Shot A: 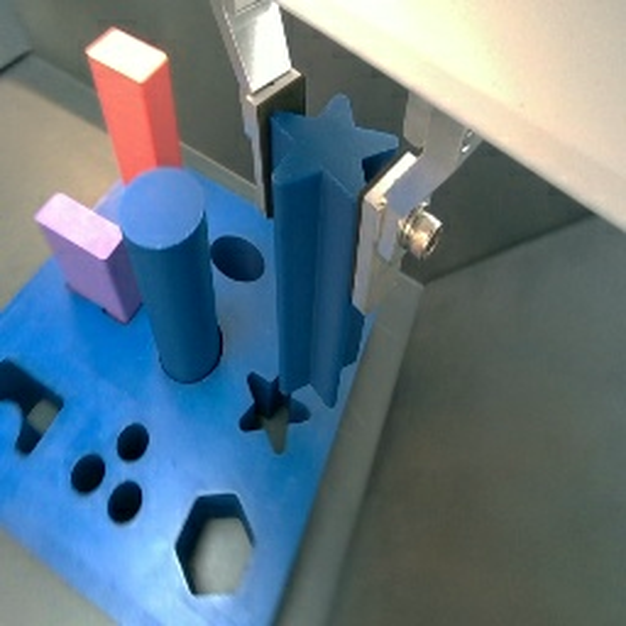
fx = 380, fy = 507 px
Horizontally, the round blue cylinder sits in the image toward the left.
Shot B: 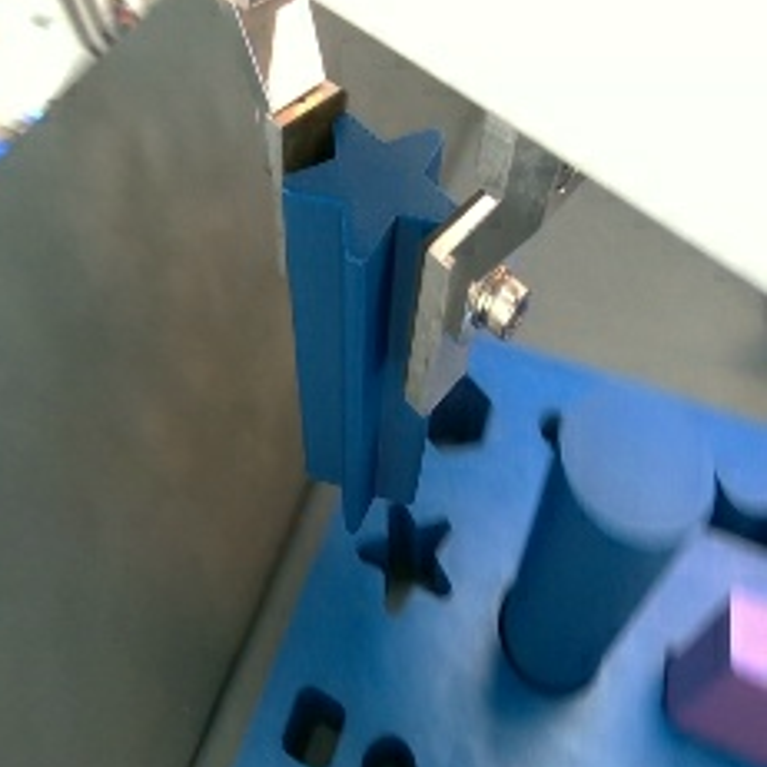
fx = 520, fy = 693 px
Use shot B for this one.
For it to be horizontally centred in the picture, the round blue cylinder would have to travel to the left.
